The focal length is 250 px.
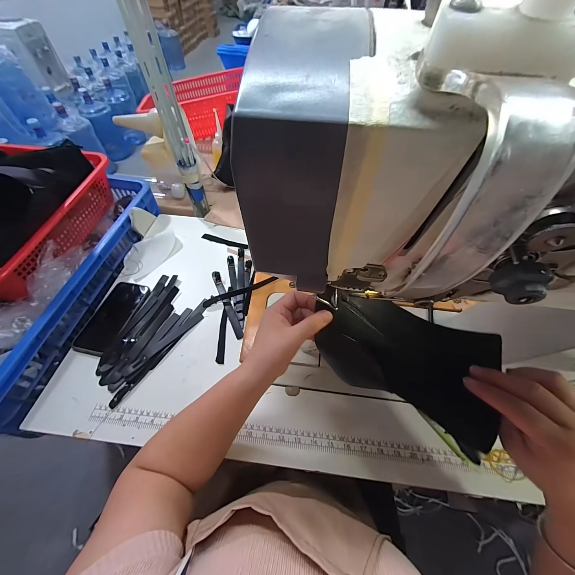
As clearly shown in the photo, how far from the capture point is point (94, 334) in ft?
1.728

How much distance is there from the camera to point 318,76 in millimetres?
98

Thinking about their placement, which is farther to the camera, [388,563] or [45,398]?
[45,398]

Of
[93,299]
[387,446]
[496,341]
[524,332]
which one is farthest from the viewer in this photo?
[93,299]

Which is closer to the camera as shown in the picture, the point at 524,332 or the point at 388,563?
the point at 388,563

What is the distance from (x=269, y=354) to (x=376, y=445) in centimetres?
25.5

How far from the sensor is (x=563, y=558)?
229 millimetres

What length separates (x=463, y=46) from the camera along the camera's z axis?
77 mm

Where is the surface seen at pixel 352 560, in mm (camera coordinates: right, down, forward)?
(58, 246, 225)

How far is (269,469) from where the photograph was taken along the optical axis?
1.573ft

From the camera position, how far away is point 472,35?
0.076 meters

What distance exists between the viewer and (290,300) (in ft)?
1.041

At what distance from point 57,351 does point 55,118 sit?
6.378 feet

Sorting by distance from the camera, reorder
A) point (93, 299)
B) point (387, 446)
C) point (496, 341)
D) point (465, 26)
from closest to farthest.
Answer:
point (465, 26), point (496, 341), point (387, 446), point (93, 299)

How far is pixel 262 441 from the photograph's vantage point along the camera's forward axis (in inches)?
15.13

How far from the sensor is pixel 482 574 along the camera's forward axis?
786 mm

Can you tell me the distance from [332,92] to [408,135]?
0.110 ft

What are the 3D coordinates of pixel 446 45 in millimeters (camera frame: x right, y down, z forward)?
(50, -76, 78)

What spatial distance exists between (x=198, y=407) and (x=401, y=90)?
13.79 inches

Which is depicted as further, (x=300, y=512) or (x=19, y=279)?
(x=19, y=279)

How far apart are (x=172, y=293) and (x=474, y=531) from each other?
122.6 centimetres

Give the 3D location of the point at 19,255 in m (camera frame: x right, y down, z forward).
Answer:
(-0.482, -0.058, 0.448)

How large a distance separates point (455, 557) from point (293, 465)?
0.934 metres
